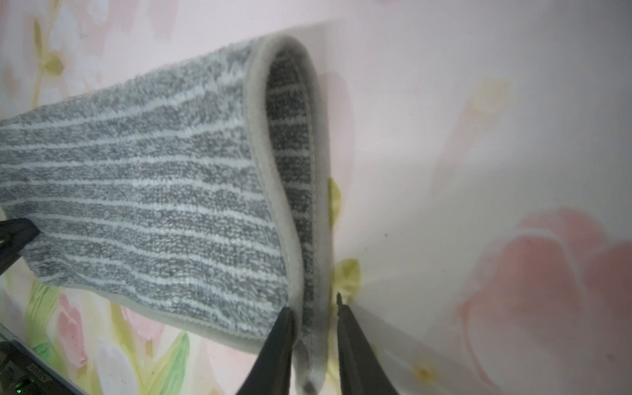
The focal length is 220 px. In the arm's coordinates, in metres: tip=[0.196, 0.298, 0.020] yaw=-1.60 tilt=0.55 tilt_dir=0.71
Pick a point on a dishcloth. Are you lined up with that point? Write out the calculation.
Dishcloth: at (154, 188)
Spot straight below the gripper: (317, 315)
Error right in the image: about -0.088 m
Error up in the image: about 0.051 m
Image right, in the arm's axes = (cos(yaw), sin(yaw)) = (cos(-1.60), sin(-1.60)) = (-0.029, -1.000)
Image up, in the arm's axes = (-sin(yaw), cos(yaw)) = (1.000, -0.029)
Move = error right * image right + error up * image up = -0.088 * (-0.029, -1.000) + 0.051 * (1.000, -0.029) = (0.054, 0.087) m
Target = tip + move = (0.196, 0.298) + (0.054, 0.087) = (0.250, 0.385) m
Distance to move = sqrt(0.054^2 + 0.087^2) = 0.102 m
Lined up (within 0.02 m)? 0.102 >= 0.02, so no
